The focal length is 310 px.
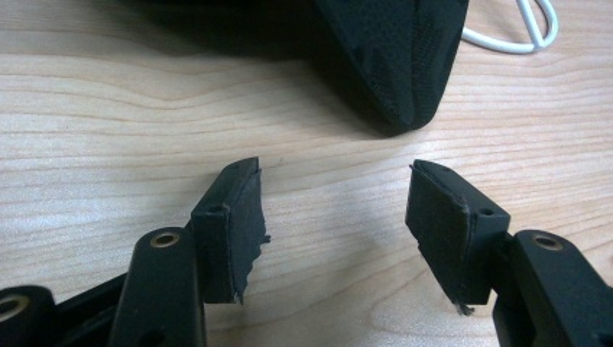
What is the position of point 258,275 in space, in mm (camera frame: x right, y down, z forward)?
(-16, 34, 106)

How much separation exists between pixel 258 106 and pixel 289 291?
0.078 metres

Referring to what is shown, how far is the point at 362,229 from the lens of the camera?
0.123m

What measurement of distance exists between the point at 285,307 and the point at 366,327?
29mm

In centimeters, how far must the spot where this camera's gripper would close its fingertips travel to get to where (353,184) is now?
2.1

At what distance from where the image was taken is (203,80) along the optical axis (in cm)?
13.6

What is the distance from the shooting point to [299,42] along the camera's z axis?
6.40 inches

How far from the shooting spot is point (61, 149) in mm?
108

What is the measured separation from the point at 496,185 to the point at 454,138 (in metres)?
0.031

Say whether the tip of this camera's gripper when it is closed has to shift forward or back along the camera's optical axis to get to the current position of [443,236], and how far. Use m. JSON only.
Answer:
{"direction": "back", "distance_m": 0.032}

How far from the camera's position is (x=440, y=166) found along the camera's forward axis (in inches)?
3.73

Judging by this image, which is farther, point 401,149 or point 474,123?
point 474,123

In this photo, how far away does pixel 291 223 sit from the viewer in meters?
0.117

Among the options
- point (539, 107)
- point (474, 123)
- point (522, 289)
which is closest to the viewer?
point (522, 289)

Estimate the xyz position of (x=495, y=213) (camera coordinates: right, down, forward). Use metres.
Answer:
(0.043, 0.009, 0.071)

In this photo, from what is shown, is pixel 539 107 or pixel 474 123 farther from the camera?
pixel 539 107

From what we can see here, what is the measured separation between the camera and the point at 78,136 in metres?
0.112

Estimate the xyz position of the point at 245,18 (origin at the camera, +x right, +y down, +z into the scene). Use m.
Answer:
(-0.032, -0.080, 0.161)

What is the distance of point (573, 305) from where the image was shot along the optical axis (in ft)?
0.169

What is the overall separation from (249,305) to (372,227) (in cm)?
5.5

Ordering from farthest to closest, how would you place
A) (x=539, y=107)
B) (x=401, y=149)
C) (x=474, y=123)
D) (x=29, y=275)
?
(x=539, y=107), (x=474, y=123), (x=401, y=149), (x=29, y=275)

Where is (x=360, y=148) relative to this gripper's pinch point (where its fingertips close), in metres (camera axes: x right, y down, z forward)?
(0.015, -0.019, 0.028)

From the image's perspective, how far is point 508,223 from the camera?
0.232 feet

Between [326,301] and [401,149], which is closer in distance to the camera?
[326,301]

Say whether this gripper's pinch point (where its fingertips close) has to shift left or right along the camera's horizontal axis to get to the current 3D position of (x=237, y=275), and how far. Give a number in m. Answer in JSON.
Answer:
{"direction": "left", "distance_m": 0.026}

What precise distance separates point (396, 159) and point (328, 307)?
2.83 inches

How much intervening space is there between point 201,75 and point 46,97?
57 mm
